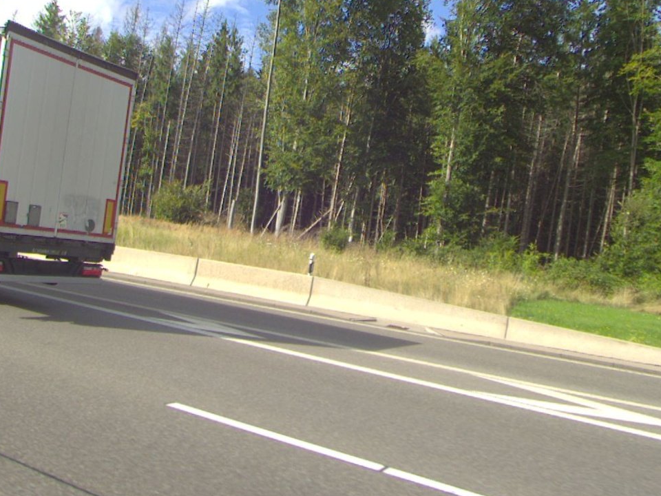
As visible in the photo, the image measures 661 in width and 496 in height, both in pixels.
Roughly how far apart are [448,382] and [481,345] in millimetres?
5697

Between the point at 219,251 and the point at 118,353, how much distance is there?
51.9 ft

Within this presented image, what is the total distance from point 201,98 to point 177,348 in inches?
2635

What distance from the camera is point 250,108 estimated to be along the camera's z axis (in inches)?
2793

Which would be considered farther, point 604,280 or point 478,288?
point 604,280

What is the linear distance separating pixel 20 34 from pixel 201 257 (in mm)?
14780

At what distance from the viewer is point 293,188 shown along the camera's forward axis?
4842cm

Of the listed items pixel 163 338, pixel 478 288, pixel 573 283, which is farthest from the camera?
pixel 573 283

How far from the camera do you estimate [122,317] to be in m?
10.9

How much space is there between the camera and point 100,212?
975 centimetres

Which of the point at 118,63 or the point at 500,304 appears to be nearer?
the point at 118,63

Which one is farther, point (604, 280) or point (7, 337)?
point (604, 280)

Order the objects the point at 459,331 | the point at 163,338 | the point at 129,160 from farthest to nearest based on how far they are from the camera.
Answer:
1. the point at 459,331
2. the point at 129,160
3. the point at 163,338

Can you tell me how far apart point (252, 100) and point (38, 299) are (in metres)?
53.3

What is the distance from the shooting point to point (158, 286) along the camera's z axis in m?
18.1

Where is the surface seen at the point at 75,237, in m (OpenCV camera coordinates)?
(-3.55, -0.15, 9.22)

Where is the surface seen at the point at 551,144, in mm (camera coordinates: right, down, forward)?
(24538, -11108, 77785)

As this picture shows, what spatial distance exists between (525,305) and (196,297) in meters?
11.9

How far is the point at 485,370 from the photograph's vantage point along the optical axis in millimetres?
11055

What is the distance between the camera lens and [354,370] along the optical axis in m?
9.13

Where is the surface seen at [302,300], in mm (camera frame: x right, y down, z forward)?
(-740, 1278, 17401)

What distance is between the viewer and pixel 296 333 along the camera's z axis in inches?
483

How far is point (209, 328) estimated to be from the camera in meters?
11.2
